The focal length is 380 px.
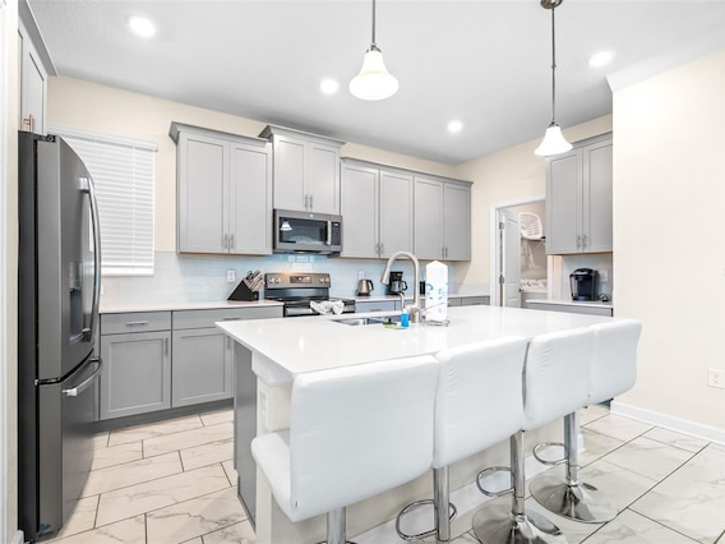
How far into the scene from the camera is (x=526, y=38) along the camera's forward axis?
263 cm

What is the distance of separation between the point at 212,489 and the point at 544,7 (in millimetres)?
3410

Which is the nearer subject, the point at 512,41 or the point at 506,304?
the point at 512,41

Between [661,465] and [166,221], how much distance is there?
4212 millimetres

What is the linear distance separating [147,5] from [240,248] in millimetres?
1917

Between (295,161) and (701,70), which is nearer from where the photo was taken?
(701,70)

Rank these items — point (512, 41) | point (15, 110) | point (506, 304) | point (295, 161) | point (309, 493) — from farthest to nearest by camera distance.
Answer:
point (506, 304), point (295, 161), point (512, 41), point (15, 110), point (309, 493)

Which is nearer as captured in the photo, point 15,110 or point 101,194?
point 15,110

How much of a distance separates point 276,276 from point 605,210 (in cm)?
330

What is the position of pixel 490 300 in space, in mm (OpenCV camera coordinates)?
(1753, 391, 5143)

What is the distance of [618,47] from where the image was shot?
2737 millimetres

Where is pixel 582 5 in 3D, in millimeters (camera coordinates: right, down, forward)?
(1338, -1618, 2288)

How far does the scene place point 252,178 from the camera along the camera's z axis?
3.66 metres

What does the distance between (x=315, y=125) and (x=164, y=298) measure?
2381 mm

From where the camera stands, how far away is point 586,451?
2.53 metres

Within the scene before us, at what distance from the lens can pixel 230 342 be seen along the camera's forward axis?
327cm

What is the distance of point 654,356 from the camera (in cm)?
300

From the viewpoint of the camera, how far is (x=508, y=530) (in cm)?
164

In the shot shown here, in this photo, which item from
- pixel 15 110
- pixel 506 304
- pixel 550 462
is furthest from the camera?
pixel 506 304

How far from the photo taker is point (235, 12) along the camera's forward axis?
2.37 m

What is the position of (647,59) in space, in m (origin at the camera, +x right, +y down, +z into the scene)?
(2.17, -1.62, 2.87)

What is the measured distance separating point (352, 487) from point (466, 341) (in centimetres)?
71

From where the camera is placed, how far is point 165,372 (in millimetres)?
2996
